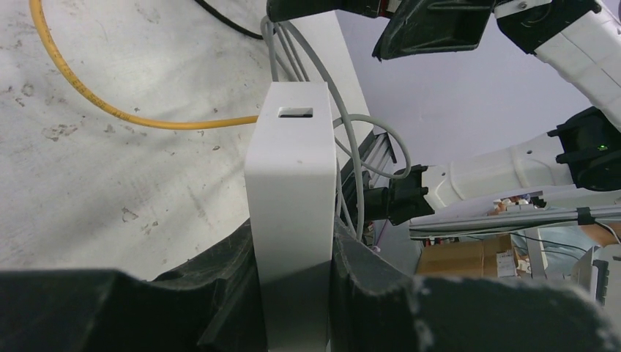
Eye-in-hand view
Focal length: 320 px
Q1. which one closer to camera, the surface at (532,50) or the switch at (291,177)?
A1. the switch at (291,177)

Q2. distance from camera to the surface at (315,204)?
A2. ~81 millimeters

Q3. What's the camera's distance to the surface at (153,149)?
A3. ~291 millimeters

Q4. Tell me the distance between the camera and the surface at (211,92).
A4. ~363 millimeters

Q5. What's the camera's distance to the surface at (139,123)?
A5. ~275 millimeters

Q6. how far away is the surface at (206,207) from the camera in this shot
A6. ~330 millimeters

